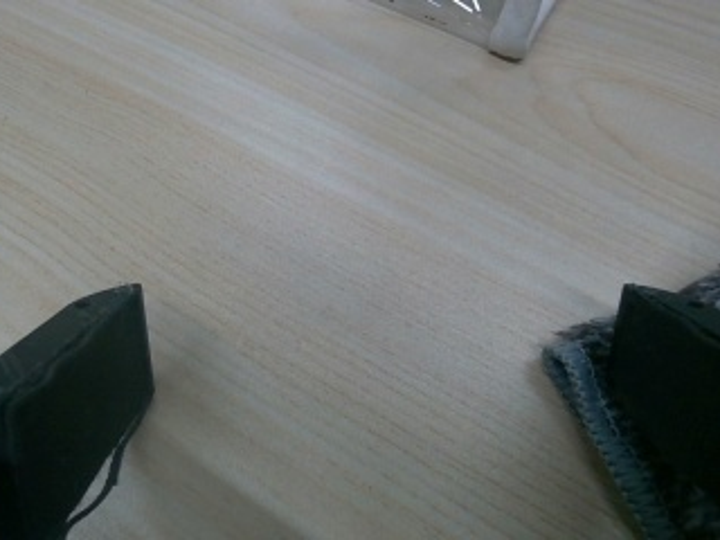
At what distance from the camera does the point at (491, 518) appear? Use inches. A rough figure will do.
Approximately 4 inches
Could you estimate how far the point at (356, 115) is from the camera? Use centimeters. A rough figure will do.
Approximately 13 centimeters
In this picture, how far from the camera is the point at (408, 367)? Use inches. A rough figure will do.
Approximately 4 inches
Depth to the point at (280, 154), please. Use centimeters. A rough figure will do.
Approximately 13 centimeters
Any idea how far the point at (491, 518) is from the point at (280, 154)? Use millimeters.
Approximately 94 millimeters
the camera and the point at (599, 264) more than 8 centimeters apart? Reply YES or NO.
YES
